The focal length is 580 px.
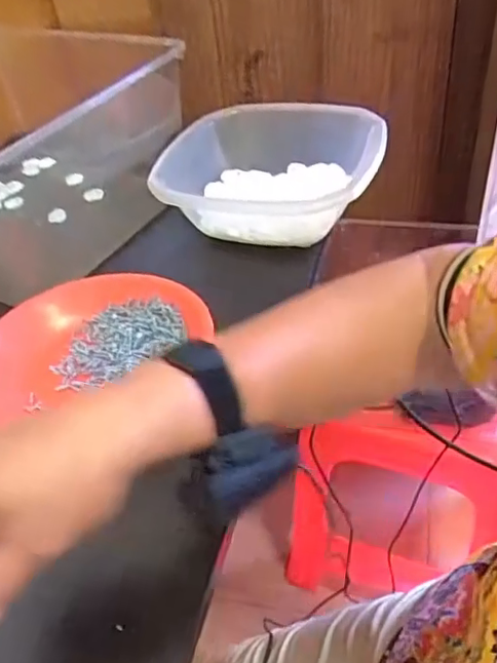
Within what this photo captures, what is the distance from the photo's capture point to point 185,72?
0.869 metres

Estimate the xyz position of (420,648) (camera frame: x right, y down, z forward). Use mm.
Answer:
(113, 207, 341)

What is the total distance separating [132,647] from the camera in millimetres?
424

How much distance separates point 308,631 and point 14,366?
1.332ft

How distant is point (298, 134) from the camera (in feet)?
2.224

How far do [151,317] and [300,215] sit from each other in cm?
16.0

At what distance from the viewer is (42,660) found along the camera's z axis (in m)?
0.418

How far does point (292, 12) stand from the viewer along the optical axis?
2.581ft

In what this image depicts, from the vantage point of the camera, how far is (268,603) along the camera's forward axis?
1057 millimetres

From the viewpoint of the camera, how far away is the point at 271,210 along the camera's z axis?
53.2 cm

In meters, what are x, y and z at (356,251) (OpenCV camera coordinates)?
(0.171, -0.111, 0.909)

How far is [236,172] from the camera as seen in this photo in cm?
67.1

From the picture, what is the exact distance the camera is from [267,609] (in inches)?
41.27

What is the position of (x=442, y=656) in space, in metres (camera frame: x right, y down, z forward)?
(0.120, 0.201, 0.321)
